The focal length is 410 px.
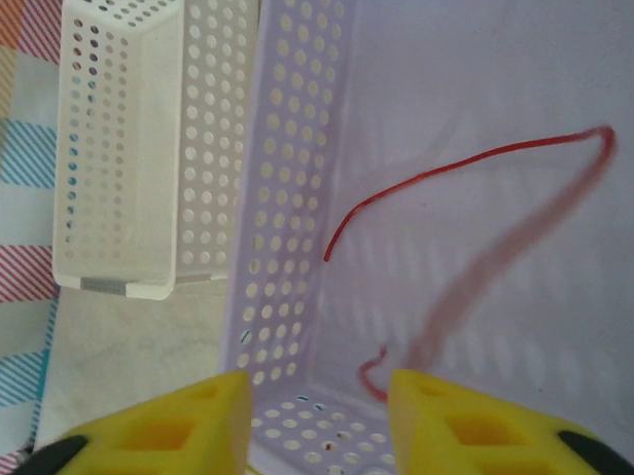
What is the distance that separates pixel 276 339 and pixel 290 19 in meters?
0.201

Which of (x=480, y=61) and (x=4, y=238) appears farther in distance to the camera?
(x=4, y=238)

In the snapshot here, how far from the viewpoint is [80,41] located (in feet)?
1.354

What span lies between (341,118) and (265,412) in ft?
0.668

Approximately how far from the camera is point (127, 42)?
0.449 m

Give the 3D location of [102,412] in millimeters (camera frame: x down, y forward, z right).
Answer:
(217, 490, -265)

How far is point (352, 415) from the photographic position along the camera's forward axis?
0.261 m

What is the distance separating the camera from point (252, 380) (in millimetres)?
255

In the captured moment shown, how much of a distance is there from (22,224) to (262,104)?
52.2 centimetres

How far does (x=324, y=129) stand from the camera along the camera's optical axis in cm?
27.7

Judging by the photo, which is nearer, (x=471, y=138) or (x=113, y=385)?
(x=471, y=138)

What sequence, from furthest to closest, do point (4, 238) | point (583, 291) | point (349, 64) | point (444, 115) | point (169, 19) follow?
point (4, 238), point (169, 19), point (349, 64), point (444, 115), point (583, 291)

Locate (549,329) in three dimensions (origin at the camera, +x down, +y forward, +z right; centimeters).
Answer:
(4.7, 20.7, 11.9)

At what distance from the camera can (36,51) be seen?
0.536 m

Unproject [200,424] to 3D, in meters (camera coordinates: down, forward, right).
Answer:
(0.032, 0.068, -0.020)

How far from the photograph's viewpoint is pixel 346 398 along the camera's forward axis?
27.8 cm

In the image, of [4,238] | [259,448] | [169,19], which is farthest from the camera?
[4,238]

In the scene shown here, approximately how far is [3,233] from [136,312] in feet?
0.900

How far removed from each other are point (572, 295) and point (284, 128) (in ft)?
0.599

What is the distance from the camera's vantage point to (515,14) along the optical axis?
0.730 feet

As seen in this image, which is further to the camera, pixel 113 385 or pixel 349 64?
pixel 113 385

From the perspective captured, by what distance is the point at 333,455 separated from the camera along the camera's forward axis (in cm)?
21.8

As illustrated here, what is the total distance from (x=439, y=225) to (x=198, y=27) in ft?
0.720
